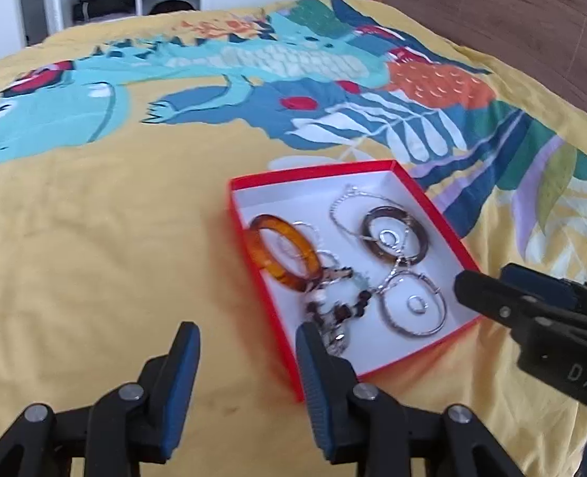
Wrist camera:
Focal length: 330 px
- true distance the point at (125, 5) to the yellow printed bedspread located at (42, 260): 1500 millimetres
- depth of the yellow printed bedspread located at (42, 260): 242 millimetres
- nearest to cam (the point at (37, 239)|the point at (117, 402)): The point at (117, 402)
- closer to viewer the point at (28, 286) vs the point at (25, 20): The point at (28, 286)
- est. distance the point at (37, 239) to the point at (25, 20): 1835 millimetres
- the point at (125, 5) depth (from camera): 1083 millimetres
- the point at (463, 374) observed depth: 241 millimetres
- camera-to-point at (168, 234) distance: 291 millimetres
